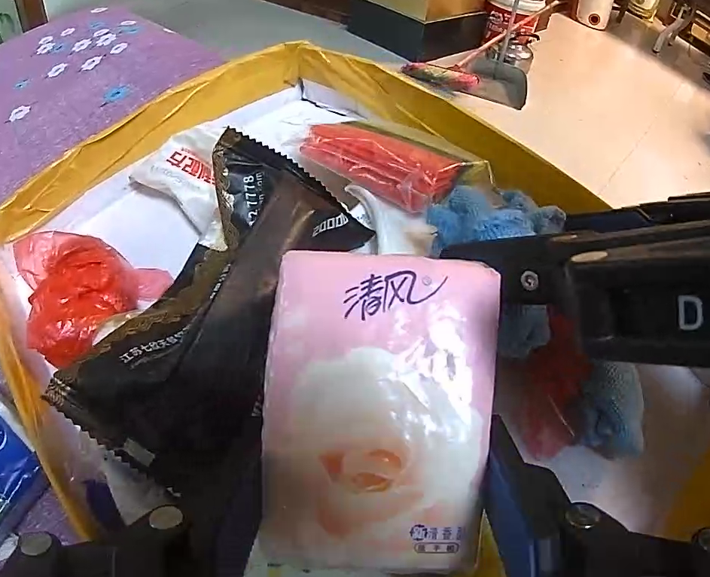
Along the viewing direction, how far away is pixel x=412, y=88?
(A) 124 mm
(B) 233 mm
=> B
the depth at pixel x=515, y=401?
(A) 163 mm
(B) 687 mm
(C) 334 mm
(D) 1413 mm
=> A
Which one is closer to the lens, pixel x=578, y=198 or pixel x=117, y=71, in this image?
(A) pixel x=117, y=71
(B) pixel x=578, y=198
=> B
How far away does pixel x=348, y=246 sit from the point where this was shot?
(A) 57 mm
(B) 32 mm
(C) 102 mm
(D) 184 mm
=> D
